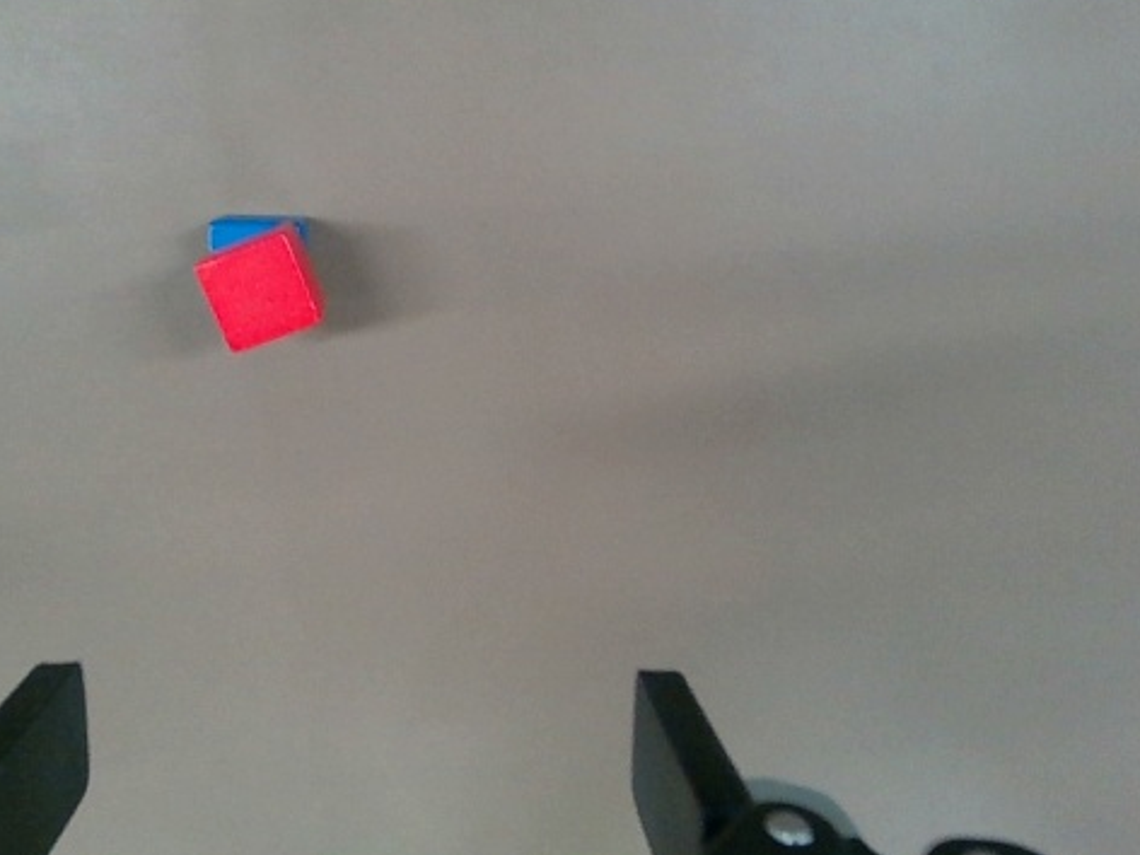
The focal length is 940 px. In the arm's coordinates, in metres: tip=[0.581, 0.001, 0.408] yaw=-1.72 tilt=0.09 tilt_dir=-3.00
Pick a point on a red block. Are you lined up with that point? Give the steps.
Red block: at (259, 291)
Where the gripper would land: (388, 318)
Offset right in the image ≈ -0.061 m
Offset up in the image ≈ 0.031 m
Image right, in the arm's axes = (cos(yaw), sin(yaw)) = (cos(-1.72), sin(-1.72)) = (-0.149, -0.989)
Image up, in the arm's axes = (-sin(yaw), cos(yaw)) = (0.989, -0.149)
Move = offset right · image right + offset up · image up = -0.061 · (-0.149, -0.989) + 0.031 · (0.989, -0.149) = (0.040, 0.056) m
Target = tip + move = (0.581, 0.001) + (0.040, 0.056) = (0.621, 0.057) m
Distance to move = √(0.040² + 0.056²) = 0.069 m
Lined up (within 0.02 m)? 0.069 ≥ 0.02, so no
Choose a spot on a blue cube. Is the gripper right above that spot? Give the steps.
Blue cube: at (259, 230)
Where the gripper would land: (388, 318)
Offset right in the image ≈ -0.068 m
Offset up in the image ≈ 0.056 m
Image right, in the arm's axes = (cos(yaw), sin(yaw)) = (cos(-1.72), sin(-1.72)) = (-0.149, -0.989)
Image up, in the arm's axes = (-sin(yaw), cos(yaw)) = (0.989, -0.149)
Move = offset right · image right + offset up · image up = -0.068 · (-0.149, -0.989) + 0.056 · (0.989, -0.149) = (0.066, 0.059) m
Target = tip + move = (0.581, 0.001) + (0.066, 0.059) = (0.647, 0.060) m
Distance to move = √(0.066² + 0.059²) = 0.089 m
Lined up (within 0.02 m)? 0.089 ≥ 0.02, so no
